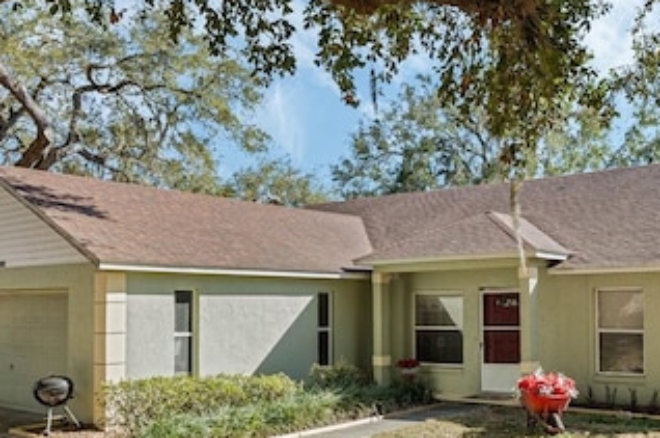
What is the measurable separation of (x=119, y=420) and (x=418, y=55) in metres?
7.17

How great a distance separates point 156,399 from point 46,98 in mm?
14891

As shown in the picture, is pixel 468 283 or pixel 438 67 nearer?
pixel 438 67

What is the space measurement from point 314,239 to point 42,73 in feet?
35.8

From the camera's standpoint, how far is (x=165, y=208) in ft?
48.1

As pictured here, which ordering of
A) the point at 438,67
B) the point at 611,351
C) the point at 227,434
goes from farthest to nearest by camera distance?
1. the point at 611,351
2. the point at 227,434
3. the point at 438,67

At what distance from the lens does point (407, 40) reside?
8.02 m

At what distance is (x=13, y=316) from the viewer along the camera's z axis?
13.8 metres

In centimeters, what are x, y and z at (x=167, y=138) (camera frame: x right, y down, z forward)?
(-510, -252, 2362)

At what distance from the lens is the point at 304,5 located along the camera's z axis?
8456mm

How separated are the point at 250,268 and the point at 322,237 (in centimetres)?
387

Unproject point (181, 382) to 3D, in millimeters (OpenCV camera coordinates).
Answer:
(-2362, 2665, 11532)

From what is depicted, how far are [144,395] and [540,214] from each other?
9303mm

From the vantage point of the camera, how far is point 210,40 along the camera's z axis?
9372mm

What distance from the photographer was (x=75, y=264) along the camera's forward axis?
11.9 metres

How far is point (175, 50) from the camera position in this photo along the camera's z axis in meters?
22.9

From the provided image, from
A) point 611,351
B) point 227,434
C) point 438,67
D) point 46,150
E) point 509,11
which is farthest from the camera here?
point 46,150

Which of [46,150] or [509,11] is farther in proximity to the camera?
[46,150]

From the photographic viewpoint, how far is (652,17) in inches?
384

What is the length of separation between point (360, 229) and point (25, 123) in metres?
12.3

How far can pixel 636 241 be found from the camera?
1290 centimetres

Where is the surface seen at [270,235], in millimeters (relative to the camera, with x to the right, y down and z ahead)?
(-1235, 389, 15574)

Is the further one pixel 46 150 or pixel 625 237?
pixel 46 150
